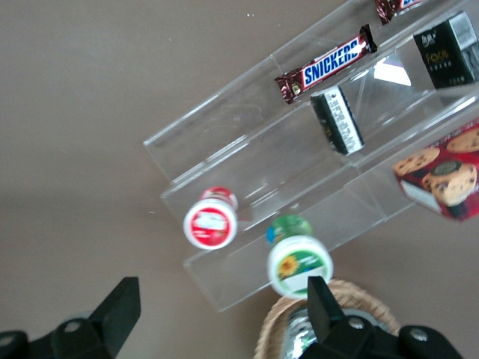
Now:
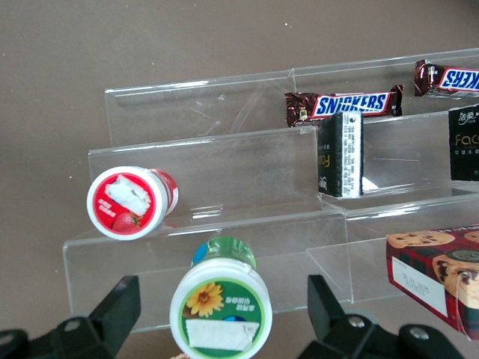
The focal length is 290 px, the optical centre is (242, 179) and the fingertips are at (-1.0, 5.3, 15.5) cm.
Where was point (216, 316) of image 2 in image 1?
[298, 272]
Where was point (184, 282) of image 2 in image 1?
[271, 261]
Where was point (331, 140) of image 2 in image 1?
[325, 116]
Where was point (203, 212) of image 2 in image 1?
[257, 199]
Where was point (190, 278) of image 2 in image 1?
[273, 258]
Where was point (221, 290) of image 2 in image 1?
[295, 258]
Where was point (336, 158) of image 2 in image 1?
[334, 128]
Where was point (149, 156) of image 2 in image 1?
[202, 181]
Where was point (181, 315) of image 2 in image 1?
[279, 279]
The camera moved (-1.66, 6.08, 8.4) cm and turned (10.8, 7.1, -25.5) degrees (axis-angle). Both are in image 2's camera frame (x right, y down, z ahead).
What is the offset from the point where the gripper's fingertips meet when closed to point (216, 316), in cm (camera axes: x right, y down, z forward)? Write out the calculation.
In image 1: (298, 272)
Lens distortion: small
Corrected for the turn = (298, 272) rotated by (-10.8, -7.1, 25.5) degrees = (204, 343)
Shift in y = 343 - 316 = 27 px
Pixels from centre = 343 - 179 = 164 px
Depth = (focal length × move down - pixels from centre × move ahead) / shift = (290 × 6.08 - 164 × 8.4) / 27 = (1763.2 - 1377.6) / 27 = 385.6 / 27 = 14.3 cm
Right of the camera = (x - centre x) × depth / focal length = (216 - 242) × 14.3 / 290 = -1.3 cm
Down from the camera = (y - centre y) × depth / focal length = (316 - 179) × 14.3 / 290 = 6.8 cm
Offset = (right, down, depth) - fingertips = (-1.3, 6.8, 14.3) - (-1.0, 5.3, 15.5) = (-0.3, 1.5, -1.2) cm
Between the fingers? maybe
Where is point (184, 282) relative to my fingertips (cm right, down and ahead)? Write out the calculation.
In image 1: (271, 261)
Lens distortion: small
Corrected for the turn = (271, 261) rotated by (-10.8, -7.1, 25.5) degrees = (183, 320)
Shift in y = 320 - 282 = 38 px
Pixels from centre = 320 - 179 = 141 px
Depth = (focal length × move down - pixels from centre × move ahead) / shift = (290 × 6.08 - 141 × 8.4) / 38 = (1763.2 - 1184.4) / 38 = 578.8 / 38 = 15.2 cm
Right of the camera = (x - centre x) × depth / focal length = (184 - 242) × 15.2 / 290 = -3.0 cm
Down from the camera = (y - centre y) × depth / focal length = (282 - 179) × 15.2 / 290 = 5.4 cm
Offset = (right, down, depth) - fingertips = (-3.0, 5.4, 15.2) - (-1.0, 5.3, 15.5) = (-2.0, 0.1, -0.3) cm
Between the fingers? maybe
